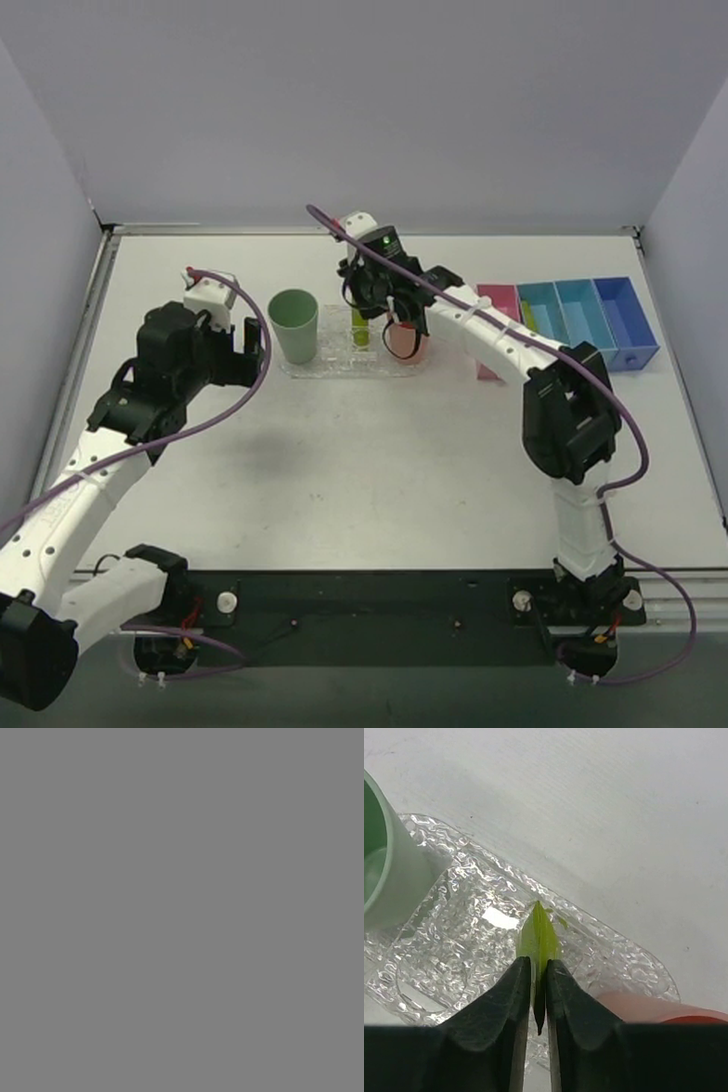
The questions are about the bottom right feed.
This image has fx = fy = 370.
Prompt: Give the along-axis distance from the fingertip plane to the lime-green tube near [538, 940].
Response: Roughly 0.6 centimetres.

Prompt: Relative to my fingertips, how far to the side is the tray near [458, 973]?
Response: 6.2 centimetres to the left, approximately.

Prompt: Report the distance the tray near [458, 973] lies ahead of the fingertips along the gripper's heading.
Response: Approximately 6.7 centimetres.

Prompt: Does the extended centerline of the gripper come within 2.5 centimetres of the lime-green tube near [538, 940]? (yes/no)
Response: yes

